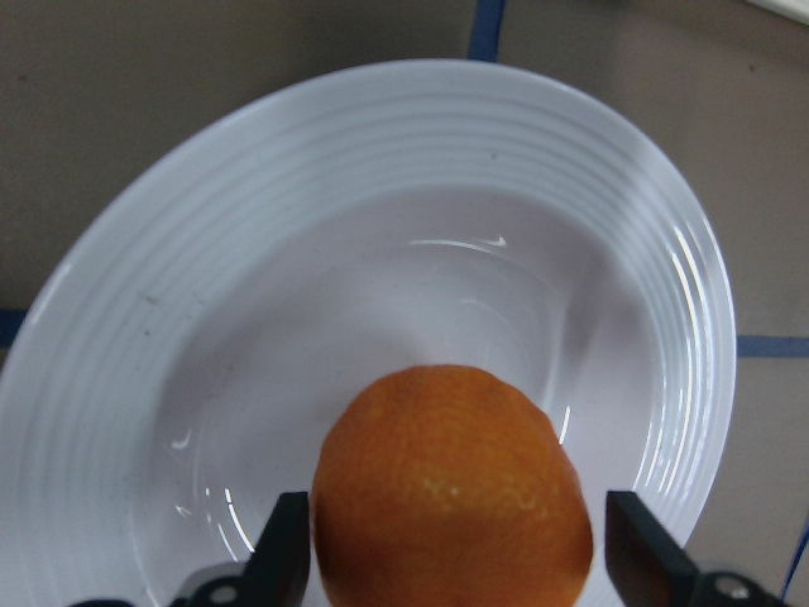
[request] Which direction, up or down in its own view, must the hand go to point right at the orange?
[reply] Shift up, then it points at the orange.
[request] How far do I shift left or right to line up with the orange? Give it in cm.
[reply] Looks like 0.3 centimeters to the left.
